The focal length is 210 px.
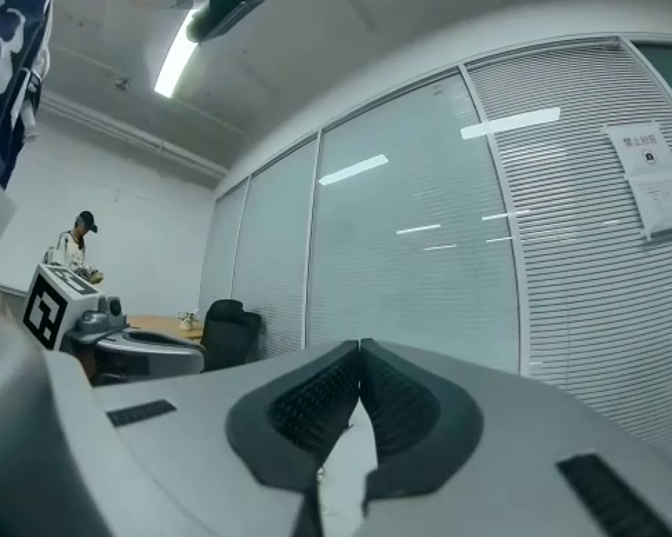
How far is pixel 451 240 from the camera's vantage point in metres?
0.758

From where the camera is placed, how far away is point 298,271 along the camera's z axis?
1.329 m

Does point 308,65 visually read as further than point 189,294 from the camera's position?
No

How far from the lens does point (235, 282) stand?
1.896 m

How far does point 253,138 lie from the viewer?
227.8 cm

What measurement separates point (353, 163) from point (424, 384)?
1.276 meters

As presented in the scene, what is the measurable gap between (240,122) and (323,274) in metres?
2.853

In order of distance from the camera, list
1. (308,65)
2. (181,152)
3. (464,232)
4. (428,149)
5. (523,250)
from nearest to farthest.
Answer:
(523,250)
(464,232)
(428,149)
(308,65)
(181,152)

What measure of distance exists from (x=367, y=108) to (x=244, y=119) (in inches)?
90.76

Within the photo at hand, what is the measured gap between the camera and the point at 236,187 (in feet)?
7.566

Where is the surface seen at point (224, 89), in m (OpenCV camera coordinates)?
(-1.524, -2.230, 1.976)

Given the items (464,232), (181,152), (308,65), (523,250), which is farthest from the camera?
(181,152)

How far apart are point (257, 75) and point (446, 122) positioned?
239.1 centimetres

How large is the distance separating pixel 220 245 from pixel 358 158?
193.2 centimetres

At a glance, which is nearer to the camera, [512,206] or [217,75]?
[512,206]

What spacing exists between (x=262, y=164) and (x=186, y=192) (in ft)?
4.972

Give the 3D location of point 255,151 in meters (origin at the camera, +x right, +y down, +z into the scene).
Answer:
(-0.949, -1.311, 2.114)

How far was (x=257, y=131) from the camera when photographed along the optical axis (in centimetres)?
224.8

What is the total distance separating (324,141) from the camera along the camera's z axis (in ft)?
4.477

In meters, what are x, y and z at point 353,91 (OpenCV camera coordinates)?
(0.105, -1.320, 1.239)

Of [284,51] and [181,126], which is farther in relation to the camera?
[181,126]

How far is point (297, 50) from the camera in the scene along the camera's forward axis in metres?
1.509

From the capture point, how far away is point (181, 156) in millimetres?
2155
